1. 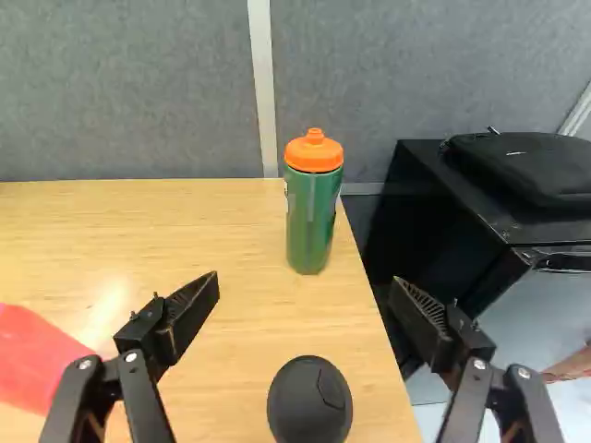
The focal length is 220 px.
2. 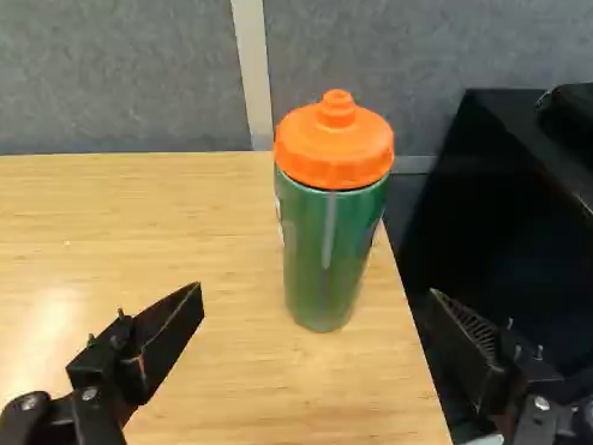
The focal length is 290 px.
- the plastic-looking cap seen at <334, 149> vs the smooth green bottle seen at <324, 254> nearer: The plastic-looking cap
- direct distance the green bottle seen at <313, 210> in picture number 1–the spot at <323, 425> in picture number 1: 23.4 cm
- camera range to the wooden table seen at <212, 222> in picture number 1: 47.1 cm
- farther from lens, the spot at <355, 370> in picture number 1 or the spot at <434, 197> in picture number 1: The spot at <434, 197> in picture number 1
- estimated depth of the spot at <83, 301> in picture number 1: 32.1 cm
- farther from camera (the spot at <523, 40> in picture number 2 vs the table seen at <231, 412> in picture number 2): The spot at <523, 40> in picture number 2
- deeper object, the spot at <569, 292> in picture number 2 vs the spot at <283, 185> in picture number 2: The spot at <569, 292> in picture number 2
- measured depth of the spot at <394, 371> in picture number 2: 26.0 cm
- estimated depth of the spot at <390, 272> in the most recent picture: 33.9 cm
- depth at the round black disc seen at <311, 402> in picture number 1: 23.7 cm
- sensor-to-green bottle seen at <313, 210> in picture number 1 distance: 28.3 cm
